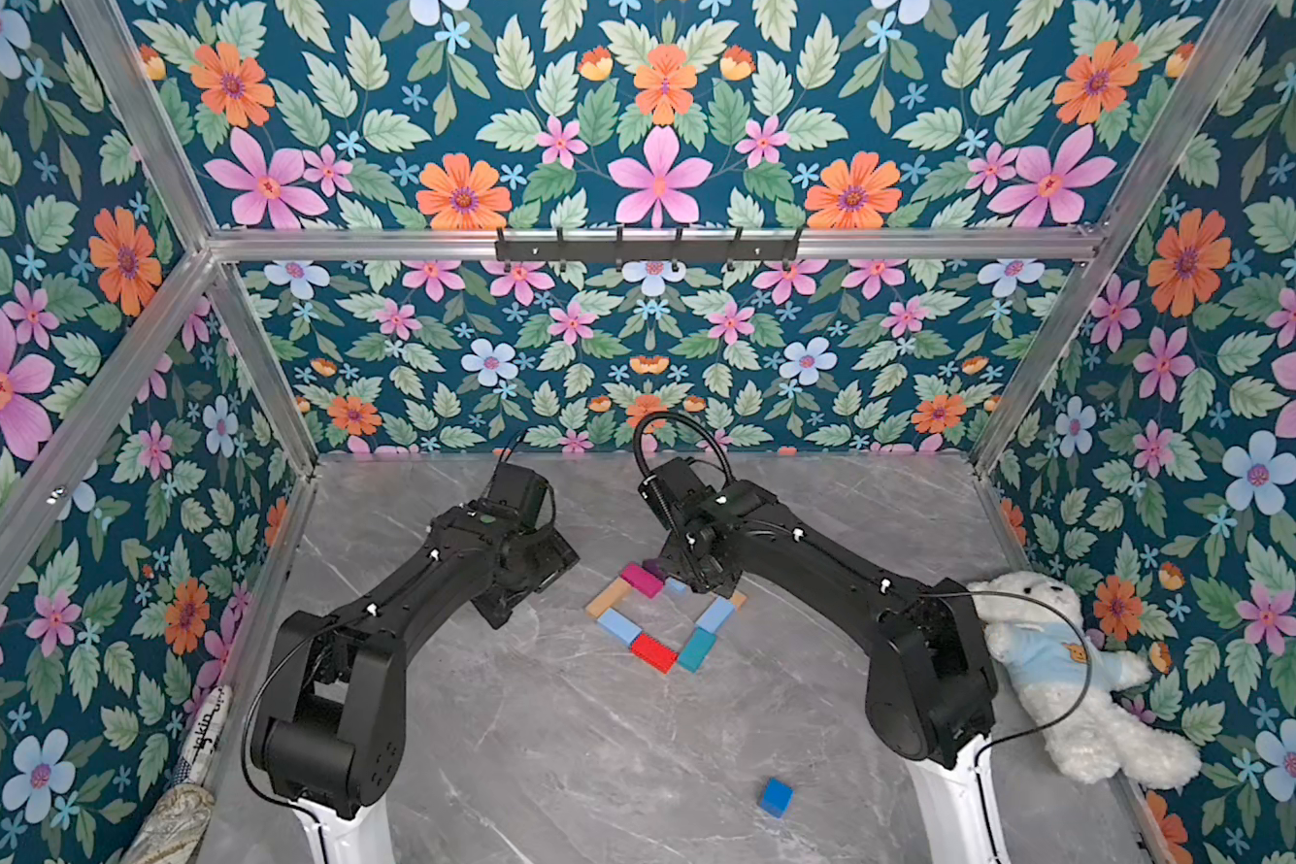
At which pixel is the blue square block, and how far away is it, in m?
(776, 799), 0.851 m
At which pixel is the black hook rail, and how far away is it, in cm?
(679, 249), 93.4 cm
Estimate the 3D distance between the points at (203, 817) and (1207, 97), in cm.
142.3
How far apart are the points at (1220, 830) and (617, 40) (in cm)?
110.7
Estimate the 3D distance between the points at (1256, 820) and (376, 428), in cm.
127.6
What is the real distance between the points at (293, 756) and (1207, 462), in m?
0.990
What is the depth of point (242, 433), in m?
1.084
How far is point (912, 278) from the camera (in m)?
1.010
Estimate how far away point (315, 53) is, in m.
0.786
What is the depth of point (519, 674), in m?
0.974
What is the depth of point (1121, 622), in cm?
95.5
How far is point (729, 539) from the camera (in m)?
0.690
